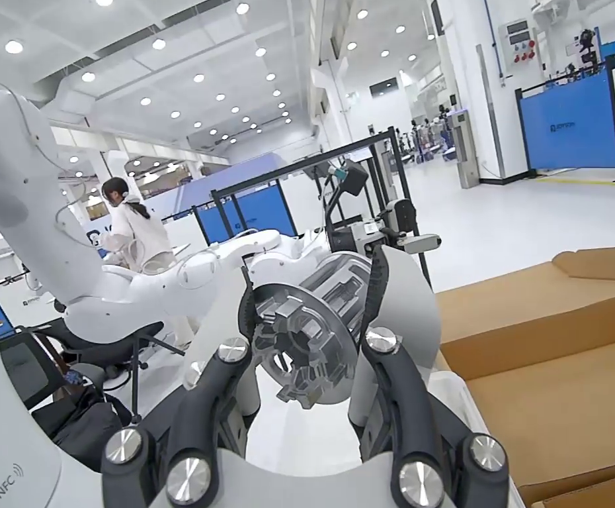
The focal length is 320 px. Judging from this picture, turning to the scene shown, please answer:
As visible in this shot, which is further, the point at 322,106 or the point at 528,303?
the point at 322,106

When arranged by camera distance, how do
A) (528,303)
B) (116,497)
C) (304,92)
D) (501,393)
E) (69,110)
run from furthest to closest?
(304,92) → (69,110) → (528,303) → (501,393) → (116,497)

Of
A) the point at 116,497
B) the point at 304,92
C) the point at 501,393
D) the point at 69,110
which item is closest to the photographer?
the point at 116,497

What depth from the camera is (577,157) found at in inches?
134.39

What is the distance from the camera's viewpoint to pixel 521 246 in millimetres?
2343

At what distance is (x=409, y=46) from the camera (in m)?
5.604

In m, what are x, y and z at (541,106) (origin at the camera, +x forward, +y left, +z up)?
(3.575, -2.692, 1.710)

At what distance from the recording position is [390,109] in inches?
222.32

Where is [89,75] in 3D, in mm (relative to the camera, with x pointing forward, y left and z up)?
(4783, 3205, 2595)

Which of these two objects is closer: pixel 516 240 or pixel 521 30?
pixel 516 240

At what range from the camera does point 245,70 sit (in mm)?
5820

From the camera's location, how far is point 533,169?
13.114 feet

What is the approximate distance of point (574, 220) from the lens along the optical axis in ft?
8.040

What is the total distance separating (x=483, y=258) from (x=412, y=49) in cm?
488.0

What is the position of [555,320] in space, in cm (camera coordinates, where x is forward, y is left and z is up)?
(40.2, -32.6, -8.9)

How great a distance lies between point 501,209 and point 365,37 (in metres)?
4.120

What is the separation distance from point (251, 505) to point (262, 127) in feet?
21.630

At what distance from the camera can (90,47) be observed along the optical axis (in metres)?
4.292

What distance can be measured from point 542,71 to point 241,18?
4.097 m

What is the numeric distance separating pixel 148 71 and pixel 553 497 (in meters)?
6.448

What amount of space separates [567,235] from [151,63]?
5.871 m

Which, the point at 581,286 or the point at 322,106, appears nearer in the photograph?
the point at 581,286

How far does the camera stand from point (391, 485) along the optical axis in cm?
5.8
